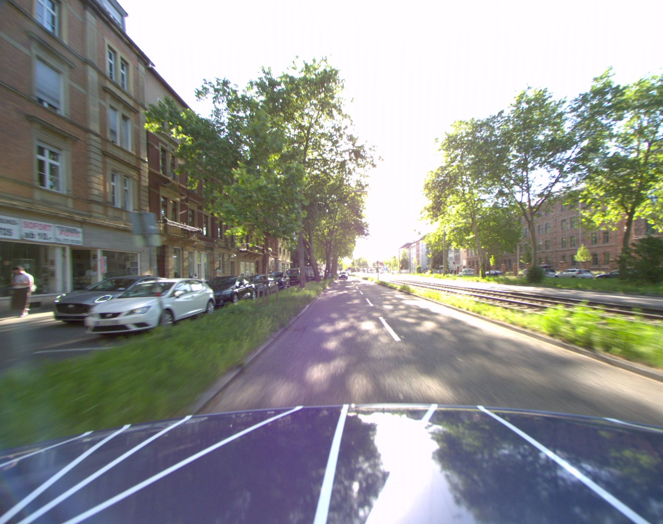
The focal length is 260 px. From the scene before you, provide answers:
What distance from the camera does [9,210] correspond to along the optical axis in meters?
10.7

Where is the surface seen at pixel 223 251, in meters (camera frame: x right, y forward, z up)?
(-11.48, 28.93, 1.06)

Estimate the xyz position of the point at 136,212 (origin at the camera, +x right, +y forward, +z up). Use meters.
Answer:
(-12.03, 17.15, 2.99)

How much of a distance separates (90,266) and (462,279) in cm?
4218

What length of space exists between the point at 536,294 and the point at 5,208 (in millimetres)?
27065

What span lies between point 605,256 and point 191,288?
62725mm

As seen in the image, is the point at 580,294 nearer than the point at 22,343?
No

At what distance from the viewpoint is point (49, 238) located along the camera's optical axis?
12.3 meters

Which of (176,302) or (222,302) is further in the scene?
(222,302)

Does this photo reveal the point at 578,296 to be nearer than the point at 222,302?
No

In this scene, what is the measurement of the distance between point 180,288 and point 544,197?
29.5m

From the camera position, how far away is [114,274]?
17957 millimetres

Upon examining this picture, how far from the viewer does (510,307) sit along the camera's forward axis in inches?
452

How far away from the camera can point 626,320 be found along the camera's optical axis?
25.8ft

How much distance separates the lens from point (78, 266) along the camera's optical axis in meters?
17.9

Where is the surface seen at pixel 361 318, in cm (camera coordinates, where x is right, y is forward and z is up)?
(115, 956, -210)

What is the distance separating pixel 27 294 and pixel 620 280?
34.1m

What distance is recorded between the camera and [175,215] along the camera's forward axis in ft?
70.4

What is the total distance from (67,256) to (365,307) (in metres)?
15.6

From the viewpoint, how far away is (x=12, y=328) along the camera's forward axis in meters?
8.81

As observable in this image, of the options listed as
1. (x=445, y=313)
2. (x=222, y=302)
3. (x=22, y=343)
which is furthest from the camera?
(x=222, y=302)

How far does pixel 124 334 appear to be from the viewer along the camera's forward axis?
6.30 m

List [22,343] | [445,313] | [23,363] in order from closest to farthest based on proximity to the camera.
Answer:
[23,363]
[22,343]
[445,313]
